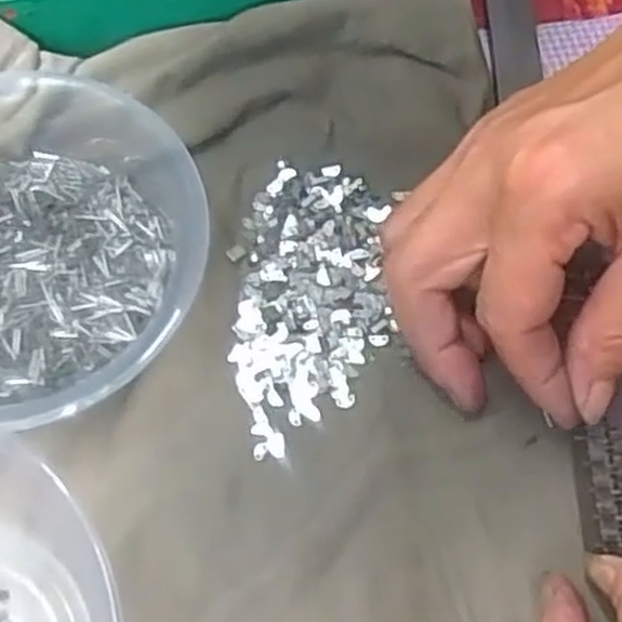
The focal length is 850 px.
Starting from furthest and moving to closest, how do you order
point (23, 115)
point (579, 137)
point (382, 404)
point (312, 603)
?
point (23, 115), point (382, 404), point (312, 603), point (579, 137)

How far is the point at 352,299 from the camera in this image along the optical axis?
28.9 centimetres

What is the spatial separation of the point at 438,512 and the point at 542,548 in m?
0.033

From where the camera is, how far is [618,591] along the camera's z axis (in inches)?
9.21

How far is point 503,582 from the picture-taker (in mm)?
255

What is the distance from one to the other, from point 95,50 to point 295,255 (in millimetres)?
110

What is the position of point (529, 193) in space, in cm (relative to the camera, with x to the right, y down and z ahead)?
(5.6, -3.0, 22.4)

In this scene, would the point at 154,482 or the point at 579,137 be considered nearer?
the point at 579,137

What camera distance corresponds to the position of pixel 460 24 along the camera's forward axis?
12.65 inches

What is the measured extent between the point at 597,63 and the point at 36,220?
181 mm

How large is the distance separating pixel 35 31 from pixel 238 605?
211mm

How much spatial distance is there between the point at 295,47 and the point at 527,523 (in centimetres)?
18.4

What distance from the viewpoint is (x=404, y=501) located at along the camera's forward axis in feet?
0.864

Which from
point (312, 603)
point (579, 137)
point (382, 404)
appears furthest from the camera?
point (382, 404)

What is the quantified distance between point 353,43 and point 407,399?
0.439 feet

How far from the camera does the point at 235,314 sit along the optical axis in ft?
0.950

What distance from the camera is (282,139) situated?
314mm

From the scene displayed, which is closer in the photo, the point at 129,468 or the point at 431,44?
the point at 129,468

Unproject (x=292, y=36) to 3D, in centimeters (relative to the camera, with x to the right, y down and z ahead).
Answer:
(-0.7, -9.9, 31.2)

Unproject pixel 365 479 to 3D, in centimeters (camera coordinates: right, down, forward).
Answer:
(1.7, 5.3, 26.5)

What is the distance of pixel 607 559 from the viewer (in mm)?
241

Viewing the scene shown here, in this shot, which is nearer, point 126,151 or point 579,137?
point 579,137

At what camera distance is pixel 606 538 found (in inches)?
9.77
